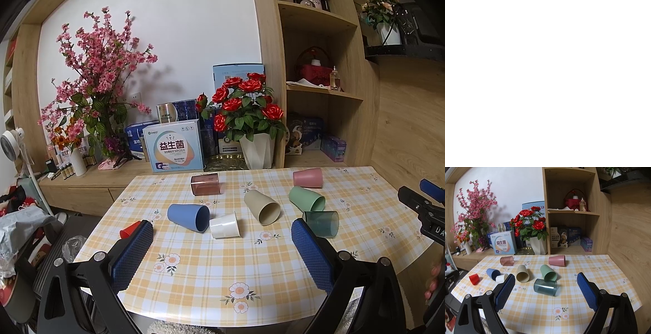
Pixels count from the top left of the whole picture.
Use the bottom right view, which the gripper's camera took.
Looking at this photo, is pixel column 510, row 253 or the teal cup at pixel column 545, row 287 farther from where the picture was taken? Pixel column 510, row 253 is the more distant one.
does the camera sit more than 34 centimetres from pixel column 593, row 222 Yes.
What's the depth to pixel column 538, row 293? Looks like 36.3 centimetres.
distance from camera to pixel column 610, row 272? 44.0 centimetres from the camera.
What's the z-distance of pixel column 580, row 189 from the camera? It's roughly 71.7 centimetres from the lens.
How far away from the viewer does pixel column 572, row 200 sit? The camera is 68.5 centimetres from pixel column 572, row 200.
